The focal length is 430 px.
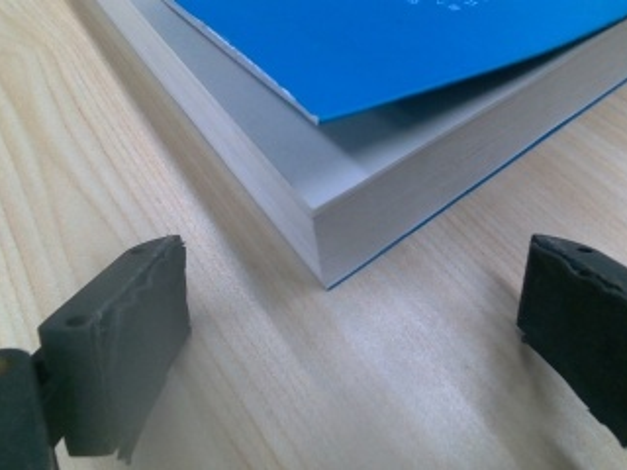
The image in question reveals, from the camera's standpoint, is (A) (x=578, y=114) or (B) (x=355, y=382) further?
(A) (x=578, y=114)

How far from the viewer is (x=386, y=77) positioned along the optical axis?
7.5 cm

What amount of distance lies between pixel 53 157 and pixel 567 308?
14.2 cm

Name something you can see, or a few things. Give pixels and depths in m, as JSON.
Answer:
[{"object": "blue book", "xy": [392, 126], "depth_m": 0.091}]

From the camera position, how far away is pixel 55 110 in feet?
0.46

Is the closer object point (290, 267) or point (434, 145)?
point (434, 145)

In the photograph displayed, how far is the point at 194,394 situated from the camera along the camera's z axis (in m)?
0.10

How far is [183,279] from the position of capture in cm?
8.8

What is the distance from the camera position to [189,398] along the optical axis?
0.10 meters

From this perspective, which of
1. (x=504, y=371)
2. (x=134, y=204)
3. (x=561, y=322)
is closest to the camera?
(x=561, y=322)

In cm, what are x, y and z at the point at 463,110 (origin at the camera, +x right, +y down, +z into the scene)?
(3.3, -2.7, 9.3)

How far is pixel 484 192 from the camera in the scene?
0.12 m

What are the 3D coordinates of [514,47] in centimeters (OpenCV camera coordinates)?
(4.3, -4.0, 9.0)

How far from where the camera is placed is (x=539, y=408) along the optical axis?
3.74 inches

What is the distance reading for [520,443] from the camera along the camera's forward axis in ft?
0.30

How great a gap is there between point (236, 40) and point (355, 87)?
0.081 feet

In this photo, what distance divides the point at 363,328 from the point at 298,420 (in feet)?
0.09

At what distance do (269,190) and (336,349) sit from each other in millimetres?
41
